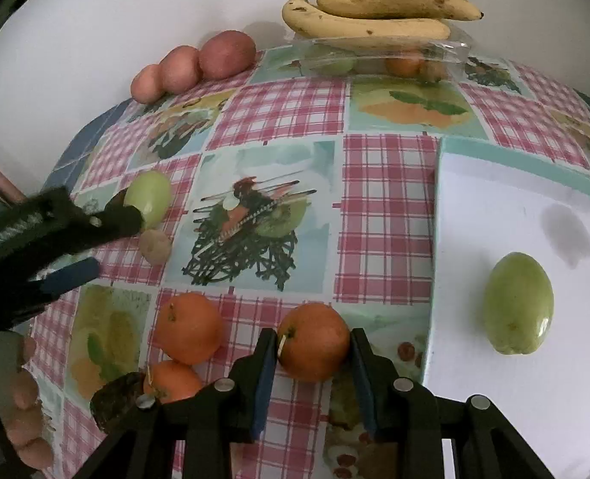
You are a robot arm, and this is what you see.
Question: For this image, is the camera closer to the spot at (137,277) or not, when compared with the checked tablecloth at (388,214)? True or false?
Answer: false

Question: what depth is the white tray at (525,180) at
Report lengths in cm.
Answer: Depth: 12.8 centimeters.

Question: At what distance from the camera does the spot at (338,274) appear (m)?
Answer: That's 0.145 meters.

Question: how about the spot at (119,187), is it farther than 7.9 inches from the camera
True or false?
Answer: true

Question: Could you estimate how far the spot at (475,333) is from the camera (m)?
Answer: Somewhere near 0.107 meters.

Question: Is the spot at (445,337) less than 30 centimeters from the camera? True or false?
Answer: true

